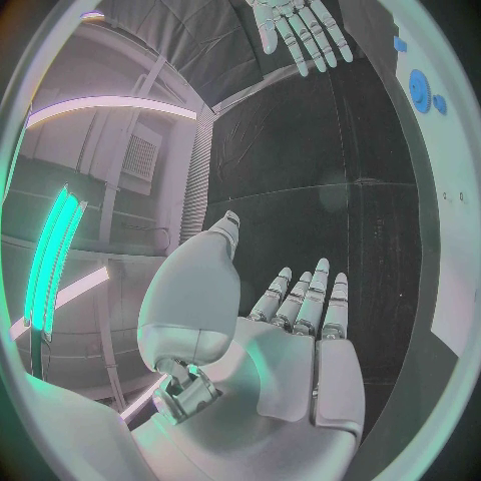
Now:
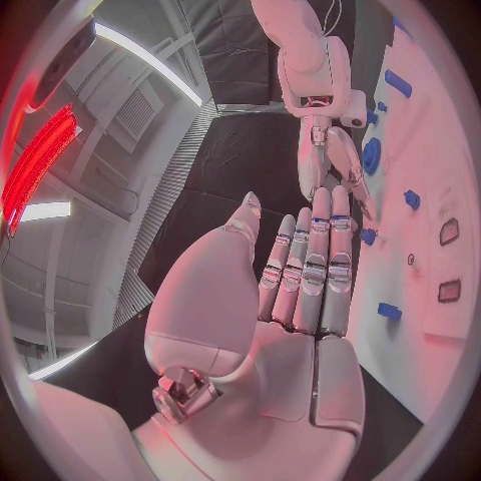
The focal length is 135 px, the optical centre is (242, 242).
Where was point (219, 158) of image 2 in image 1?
[234, 157]
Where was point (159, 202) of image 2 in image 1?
[189, 227]
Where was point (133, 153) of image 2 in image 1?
[151, 194]
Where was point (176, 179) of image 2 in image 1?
[198, 198]
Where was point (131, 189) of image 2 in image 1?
[160, 227]
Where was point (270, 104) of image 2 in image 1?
[264, 78]
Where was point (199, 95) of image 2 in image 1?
[192, 109]
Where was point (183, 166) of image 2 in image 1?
[201, 183]
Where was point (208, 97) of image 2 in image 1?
[201, 105]
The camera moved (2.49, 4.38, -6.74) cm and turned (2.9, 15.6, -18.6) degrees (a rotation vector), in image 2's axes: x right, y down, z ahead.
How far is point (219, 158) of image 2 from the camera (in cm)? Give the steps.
Same point in image 1: (234, 157)
Lens distortion: too large to triangulate
Depth ~ 101.8 cm
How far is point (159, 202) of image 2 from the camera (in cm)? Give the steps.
Same point in image 1: (189, 227)
Lens distortion: too large to triangulate
Depth ~ 128.9 cm
